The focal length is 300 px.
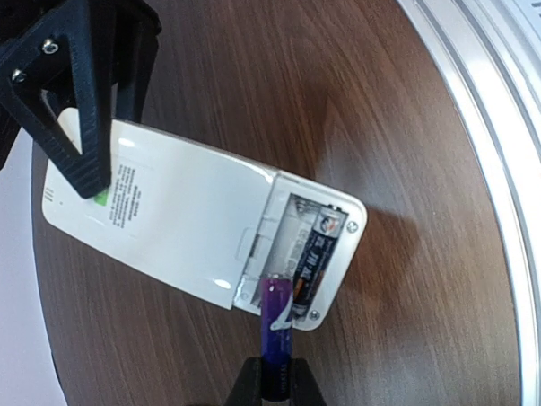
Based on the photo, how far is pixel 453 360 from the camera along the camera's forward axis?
15.4cm

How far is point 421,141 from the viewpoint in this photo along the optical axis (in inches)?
7.05

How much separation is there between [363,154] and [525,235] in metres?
0.12

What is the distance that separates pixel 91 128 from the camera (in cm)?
9.6

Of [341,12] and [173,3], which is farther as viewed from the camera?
[173,3]

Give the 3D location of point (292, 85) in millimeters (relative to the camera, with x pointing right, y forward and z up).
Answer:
(18, 227, 93)

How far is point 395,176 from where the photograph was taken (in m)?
0.19

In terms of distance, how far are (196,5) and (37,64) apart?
272 mm

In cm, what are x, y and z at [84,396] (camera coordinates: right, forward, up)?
(-31.7, 37.1, -32.3)

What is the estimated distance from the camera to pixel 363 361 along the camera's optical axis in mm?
183

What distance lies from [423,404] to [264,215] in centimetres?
18.2

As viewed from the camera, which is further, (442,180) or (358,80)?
(358,80)

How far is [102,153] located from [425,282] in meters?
0.19

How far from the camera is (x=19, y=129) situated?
0.14m

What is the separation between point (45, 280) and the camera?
17.60 inches

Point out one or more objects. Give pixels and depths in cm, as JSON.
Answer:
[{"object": "seated battery", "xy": [322, 246], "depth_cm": 10.2}, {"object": "free battery", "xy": [276, 314], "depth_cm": 8.6}, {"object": "remote control", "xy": [183, 225], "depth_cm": 10.4}, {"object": "bench", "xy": [247, 62], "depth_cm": 25.2}]

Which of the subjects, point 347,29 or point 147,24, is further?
point 347,29

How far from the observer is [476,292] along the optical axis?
154mm
